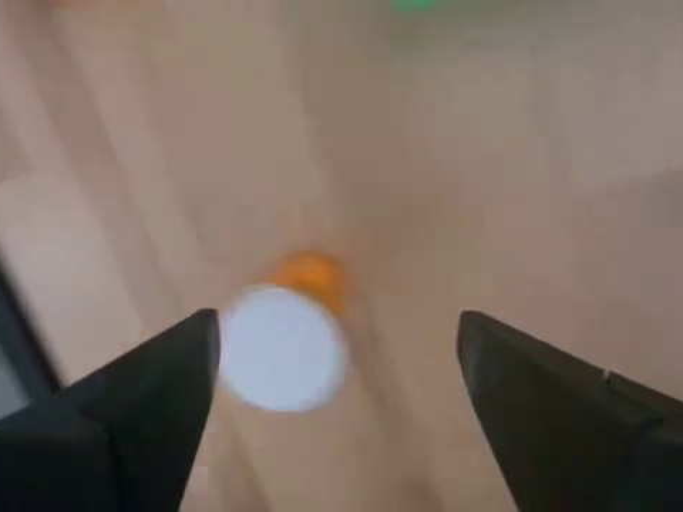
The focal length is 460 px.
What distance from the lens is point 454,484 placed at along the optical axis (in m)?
0.244

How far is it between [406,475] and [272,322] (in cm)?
14.0

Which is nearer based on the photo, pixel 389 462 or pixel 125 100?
pixel 125 100

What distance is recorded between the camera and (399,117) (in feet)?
0.636

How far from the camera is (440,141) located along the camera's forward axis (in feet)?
0.640

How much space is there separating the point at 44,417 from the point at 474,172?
17.7 centimetres

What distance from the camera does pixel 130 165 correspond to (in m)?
0.212

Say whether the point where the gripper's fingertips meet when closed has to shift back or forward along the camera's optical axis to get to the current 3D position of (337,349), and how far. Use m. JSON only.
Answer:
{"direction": "forward", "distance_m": 0.048}

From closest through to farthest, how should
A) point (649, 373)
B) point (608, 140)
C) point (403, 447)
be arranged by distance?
point (608, 140), point (649, 373), point (403, 447)

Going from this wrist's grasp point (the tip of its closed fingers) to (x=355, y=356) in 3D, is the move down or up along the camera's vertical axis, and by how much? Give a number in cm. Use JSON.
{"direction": "down", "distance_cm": 3.0}

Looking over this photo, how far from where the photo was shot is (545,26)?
0.179 m

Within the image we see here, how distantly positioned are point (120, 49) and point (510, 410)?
0.683ft

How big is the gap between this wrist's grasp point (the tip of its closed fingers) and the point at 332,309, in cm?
7.2

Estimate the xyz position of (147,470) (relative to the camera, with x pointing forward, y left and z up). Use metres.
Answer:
(0.068, 0.030, -0.033)

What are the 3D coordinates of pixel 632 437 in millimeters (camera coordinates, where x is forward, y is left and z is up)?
(58, -34, -22)

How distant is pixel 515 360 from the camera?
0.271 ft

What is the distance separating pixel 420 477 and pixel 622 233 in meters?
0.152

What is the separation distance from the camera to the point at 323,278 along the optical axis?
0.198 meters

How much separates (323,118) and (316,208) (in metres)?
0.039

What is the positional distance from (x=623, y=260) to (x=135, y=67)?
22.5 cm

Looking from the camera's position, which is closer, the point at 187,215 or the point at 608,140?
the point at 608,140

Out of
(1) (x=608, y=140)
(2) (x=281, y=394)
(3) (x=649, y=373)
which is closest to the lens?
(2) (x=281, y=394)

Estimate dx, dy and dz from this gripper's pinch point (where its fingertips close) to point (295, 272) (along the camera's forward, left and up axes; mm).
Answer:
(88, 21, 12)

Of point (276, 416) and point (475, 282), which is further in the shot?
point (276, 416)

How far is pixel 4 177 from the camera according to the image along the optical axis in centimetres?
22.1

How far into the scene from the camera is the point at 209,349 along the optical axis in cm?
9.4

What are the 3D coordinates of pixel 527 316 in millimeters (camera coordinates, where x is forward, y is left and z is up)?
(213, -82, -27)
